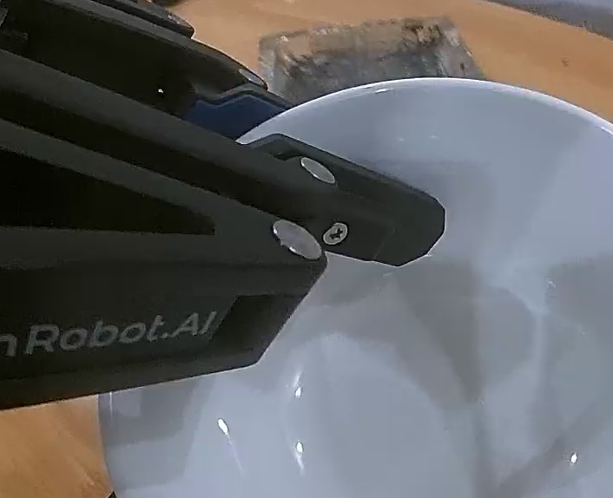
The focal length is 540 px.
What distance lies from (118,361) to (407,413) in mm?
87

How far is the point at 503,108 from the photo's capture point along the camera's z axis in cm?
11.1

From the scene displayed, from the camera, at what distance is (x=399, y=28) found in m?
0.388

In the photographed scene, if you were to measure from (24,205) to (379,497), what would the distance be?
0.308 ft

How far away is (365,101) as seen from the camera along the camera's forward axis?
0.377 feet

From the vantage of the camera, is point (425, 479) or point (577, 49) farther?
point (577, 49)

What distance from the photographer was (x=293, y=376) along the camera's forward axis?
0.124 m

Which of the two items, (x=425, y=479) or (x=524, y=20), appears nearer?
(x=425, y=479)

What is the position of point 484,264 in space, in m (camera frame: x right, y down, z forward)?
(0.045, 0.004, 0.132)

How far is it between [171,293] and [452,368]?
93 millimetres

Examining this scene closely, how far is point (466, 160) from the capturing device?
0.121 m

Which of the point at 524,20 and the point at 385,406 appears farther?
the point at 524,20

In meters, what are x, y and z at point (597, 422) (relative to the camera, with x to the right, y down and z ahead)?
(0.064, 0.039, 0.102)

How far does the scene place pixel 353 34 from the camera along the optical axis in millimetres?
392

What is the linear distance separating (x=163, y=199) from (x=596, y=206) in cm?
9.6

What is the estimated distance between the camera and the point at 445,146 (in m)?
0.120

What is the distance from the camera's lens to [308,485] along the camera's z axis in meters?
0.106

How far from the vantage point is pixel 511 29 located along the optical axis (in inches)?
17.73

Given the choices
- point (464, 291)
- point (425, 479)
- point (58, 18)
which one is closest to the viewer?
point (58, 18)

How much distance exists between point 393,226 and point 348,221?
0.062ft

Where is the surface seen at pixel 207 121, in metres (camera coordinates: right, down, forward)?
(-0.022, -0.027, 0.111)

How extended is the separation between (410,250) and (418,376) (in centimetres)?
3.2

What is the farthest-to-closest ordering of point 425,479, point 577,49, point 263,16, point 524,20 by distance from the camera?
point 263,16
point 524,20
point 577,49
point 425,479
